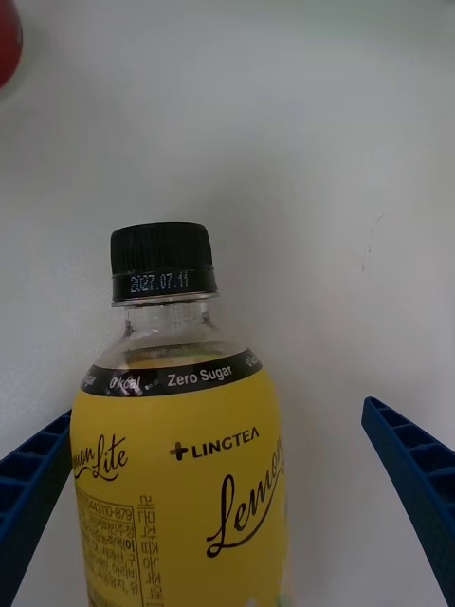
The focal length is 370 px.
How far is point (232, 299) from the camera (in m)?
0.153
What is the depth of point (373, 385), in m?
0.167
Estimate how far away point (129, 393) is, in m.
0.091
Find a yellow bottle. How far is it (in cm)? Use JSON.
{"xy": [180, 474], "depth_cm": 8.6}
